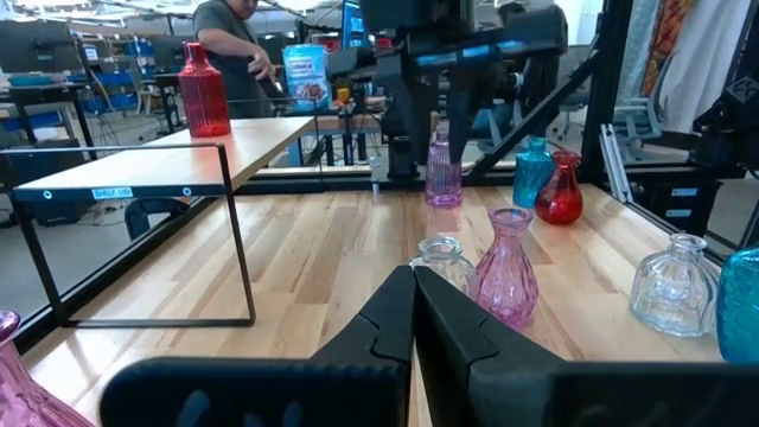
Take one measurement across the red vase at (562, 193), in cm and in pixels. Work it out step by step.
Real size ~ 10.8 cm
Opposite edges: (553, 223), (575, 155)
Size in pixels = sqrt((575 - 553)**2 + (223 - 155)**2) = 71 px
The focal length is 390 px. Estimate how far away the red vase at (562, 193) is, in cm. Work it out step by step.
Depth = focal length * real size / size in pixels = 390 * 10.8 / 71 = 59.3 cm
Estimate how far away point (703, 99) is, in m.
3.711
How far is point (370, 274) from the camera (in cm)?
46.7
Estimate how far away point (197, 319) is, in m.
0.395
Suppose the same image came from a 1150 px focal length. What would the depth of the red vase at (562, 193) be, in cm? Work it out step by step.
Depth = focal length * real size / size in pixels = 1150 * 10.8 / 71 = 174.9 cm
